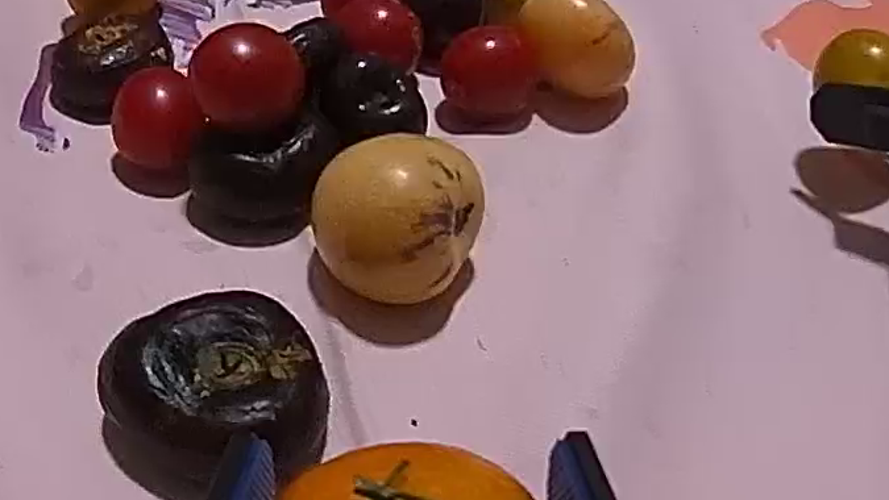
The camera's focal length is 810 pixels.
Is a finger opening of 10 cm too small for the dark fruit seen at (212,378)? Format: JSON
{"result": false}
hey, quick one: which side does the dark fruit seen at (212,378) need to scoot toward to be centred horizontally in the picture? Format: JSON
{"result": "right"}
